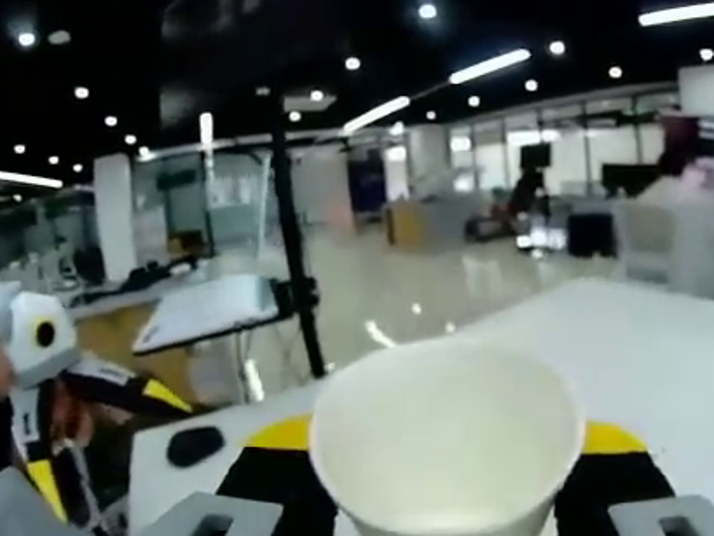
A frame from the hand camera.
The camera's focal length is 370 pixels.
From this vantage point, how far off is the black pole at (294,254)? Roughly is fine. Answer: 0.7 m
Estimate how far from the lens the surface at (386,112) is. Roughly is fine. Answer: 5.6 m
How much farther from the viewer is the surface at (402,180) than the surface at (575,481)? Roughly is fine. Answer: 5.8 m
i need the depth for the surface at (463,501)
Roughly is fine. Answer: 0.1 m
